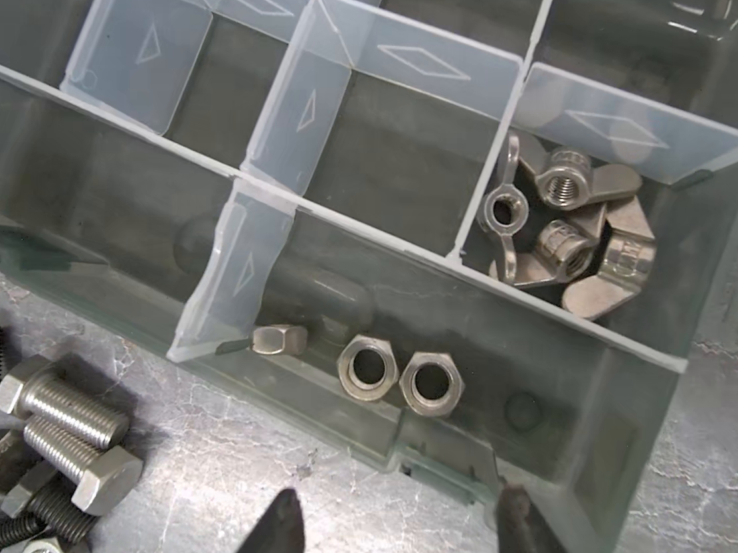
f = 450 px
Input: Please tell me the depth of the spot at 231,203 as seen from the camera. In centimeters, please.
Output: Its depth is about 14.7 centimeters.
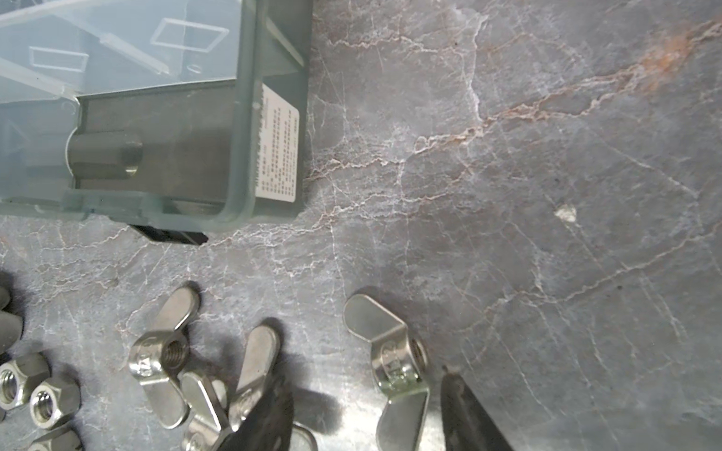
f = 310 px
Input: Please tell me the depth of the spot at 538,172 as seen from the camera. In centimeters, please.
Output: Its depth is about 11.3 centimeters.
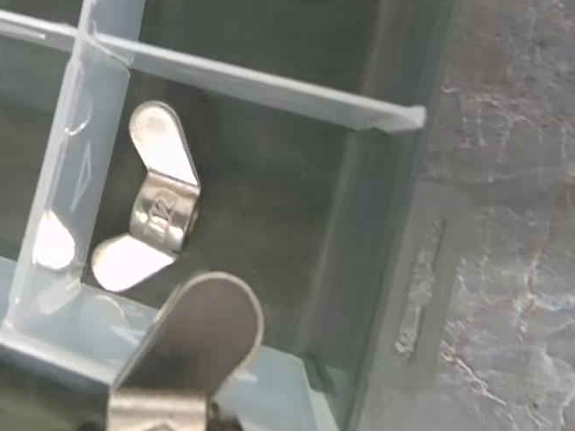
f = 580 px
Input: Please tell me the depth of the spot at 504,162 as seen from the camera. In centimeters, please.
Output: Its depth is about 18.6 centimeters.
